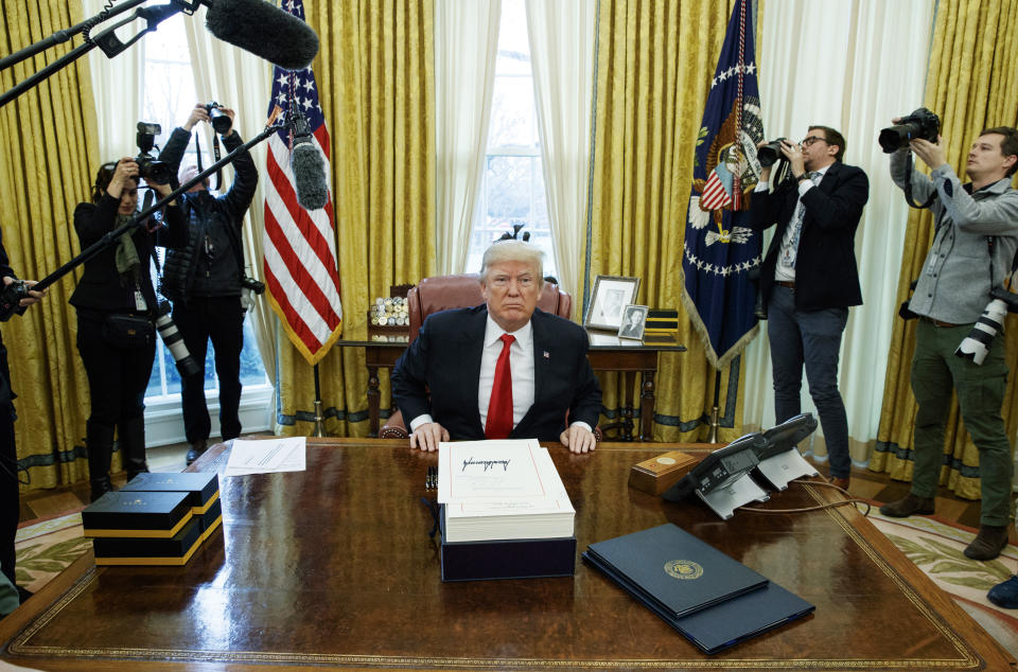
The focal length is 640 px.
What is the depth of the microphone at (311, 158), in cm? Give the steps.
Opposite edges: (296, 105), (311, 211)
Actual size across the line of sight ≈ 24.0 cm
Size in pixels = sqrt((311 - 296)^2 + (211 - 105)^2) = 107 px
Distance from the camera = focal length * actual size / size in pixels = 640 * 24.0 / 107 = 143.6 cm
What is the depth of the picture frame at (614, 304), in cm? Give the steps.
Opposite edges: (618, 276), (606, 331)
Actual size across the line of sight ≈ 29.1 cm
Size in pixels = sqrt((618 - 606)^2 + (331 - 276)^2) = 56 px
Distance from the camera = focal length * actual size / size in pixels = 640 * 29.1 / 56 = 332.6 cm
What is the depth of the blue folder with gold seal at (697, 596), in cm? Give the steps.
Opposite edges: (582, 554), (814, 609)
Actual size across the line of sight ≈ 36.6 cm
Size in pixels = sqrt((814 - 582)^2 + (609 - 554)^2) = 238 px
Distance from the camera = focal length * actual size / size in pixels = 640 * 36.6 / 238 = 98.4 cm
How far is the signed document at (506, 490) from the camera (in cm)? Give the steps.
Opposite edges: (437, 502), (572, 503)
Actual size across the line of sight ≈ 23.3 cm
Size in pixels = sqrt((572 - 437)^2 + (503 - 502)^2) = 135 px
Distance from the camera = focal length * actual size / size in pixels = 640 * 23.3 / 135 = 110.5 cm
